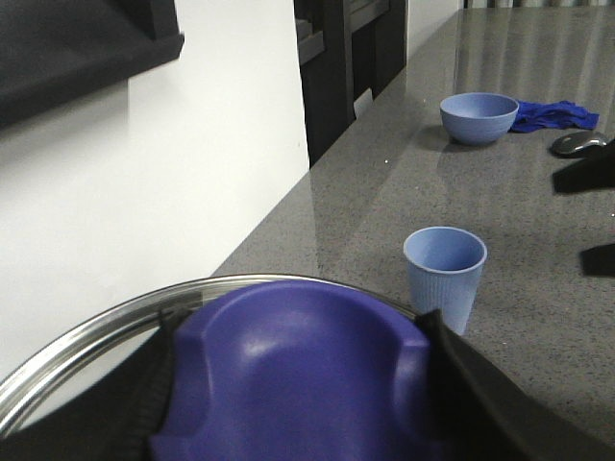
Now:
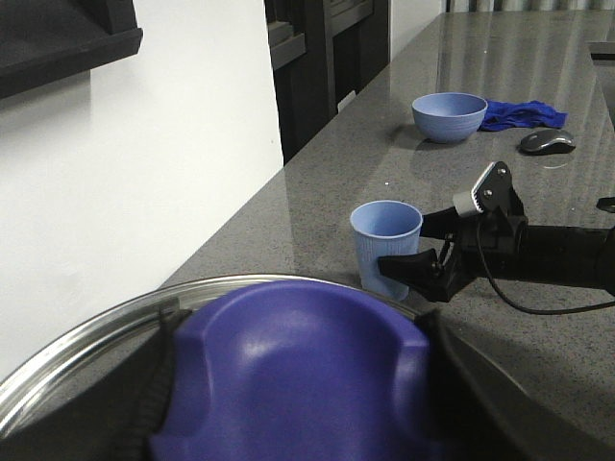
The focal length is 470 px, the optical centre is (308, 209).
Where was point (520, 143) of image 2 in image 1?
[553, 145]
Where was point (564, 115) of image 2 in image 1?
[596, 116]
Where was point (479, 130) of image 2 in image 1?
[509, 131]
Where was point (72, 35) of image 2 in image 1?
[116, 44]
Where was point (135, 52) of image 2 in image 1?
[176, 57]
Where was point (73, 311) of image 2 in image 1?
hidden
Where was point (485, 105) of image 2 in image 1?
[516, 106]
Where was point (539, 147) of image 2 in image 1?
[573, 149]
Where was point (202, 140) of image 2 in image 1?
[233, 146]
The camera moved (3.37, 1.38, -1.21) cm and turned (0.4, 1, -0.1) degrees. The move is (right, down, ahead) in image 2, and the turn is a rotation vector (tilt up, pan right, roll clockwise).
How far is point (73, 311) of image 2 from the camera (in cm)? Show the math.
In image 1: hidden, so can't triangulate
Depth by eye ≈ 51.0 cm
